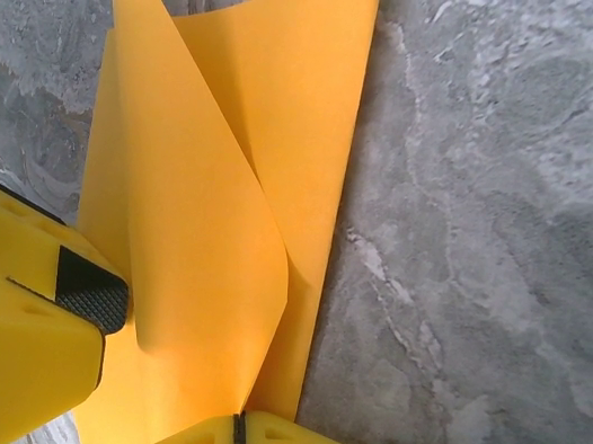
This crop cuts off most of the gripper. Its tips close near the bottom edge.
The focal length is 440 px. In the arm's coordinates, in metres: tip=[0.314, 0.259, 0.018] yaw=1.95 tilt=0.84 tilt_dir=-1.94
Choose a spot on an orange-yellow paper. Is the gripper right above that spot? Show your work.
Orange-yellow paper: at (224, 115)
Spot straight below the gripper: (255, 431)
Offset right in the picture ≈ -0.001 m
Offset up in the picture ≈ 0.070 m
Picture right, in the arm's axes = (cos(yaw), sin(yaw)) = (cos(1.95), sin(1.95)) = (-0.370, 0.929)
Picture up, in the arm's axes = (-sin(yaw), cos(yaw)) = (-0.929, -0.370)
Move = offset right × picture right + offset up × picture up = -0.001 × (-0.370, 0.929) + 0.070 × (-0.929, -0.370) = (-0.065, -0.027) m
Target = tip + move = (0.314, 0.259) + (-0.065, -0.027) = (0.249, 0.232) m
Distance to move = √((-0.065)² + (-0.027)²) = 0.070 m
Lined up (within 0.02 m)? 0.070 ≥ 0.02, so no
